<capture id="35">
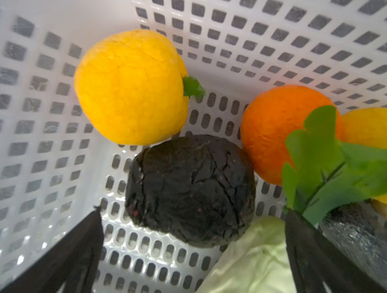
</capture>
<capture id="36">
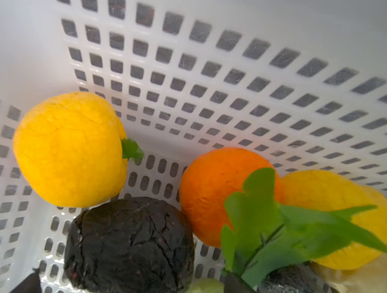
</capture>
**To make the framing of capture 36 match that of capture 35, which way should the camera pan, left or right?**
left

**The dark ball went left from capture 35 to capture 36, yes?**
yes

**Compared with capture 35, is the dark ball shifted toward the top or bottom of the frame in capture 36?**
bottom

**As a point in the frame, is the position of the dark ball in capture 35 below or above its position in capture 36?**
above

